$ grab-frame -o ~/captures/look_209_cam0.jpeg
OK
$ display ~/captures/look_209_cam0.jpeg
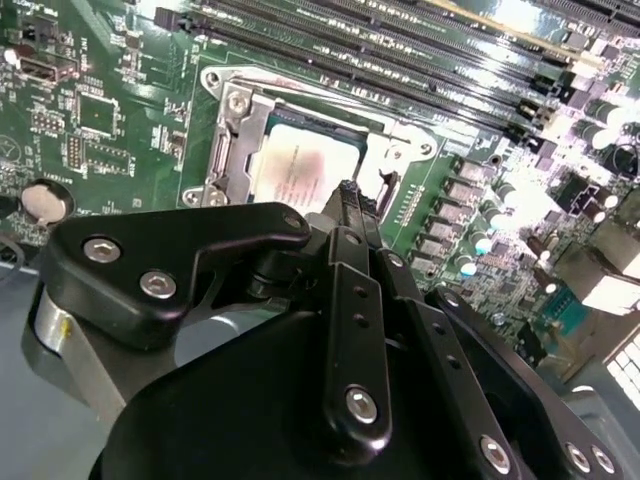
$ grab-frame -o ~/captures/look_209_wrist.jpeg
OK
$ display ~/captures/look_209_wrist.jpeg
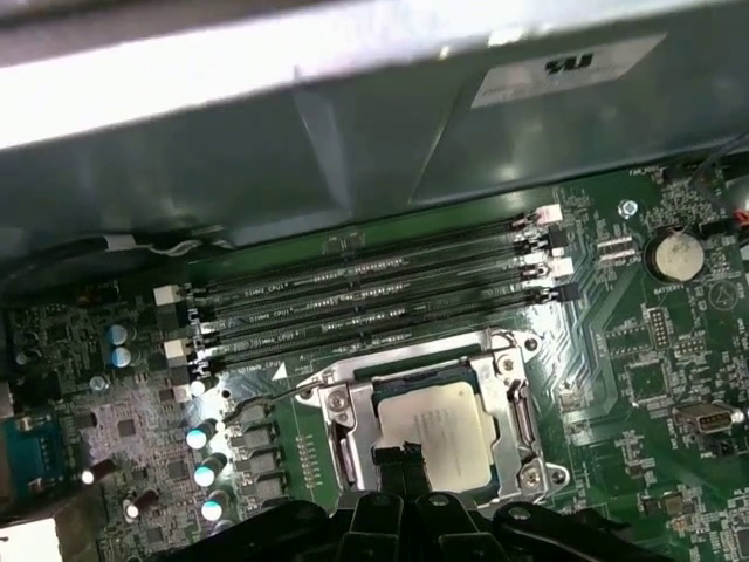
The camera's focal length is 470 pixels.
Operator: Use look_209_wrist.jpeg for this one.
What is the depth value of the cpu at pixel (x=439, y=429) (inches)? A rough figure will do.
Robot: Roughly 7 inches
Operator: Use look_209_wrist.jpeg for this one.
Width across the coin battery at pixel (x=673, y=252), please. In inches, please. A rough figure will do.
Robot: Roughly 1 inch
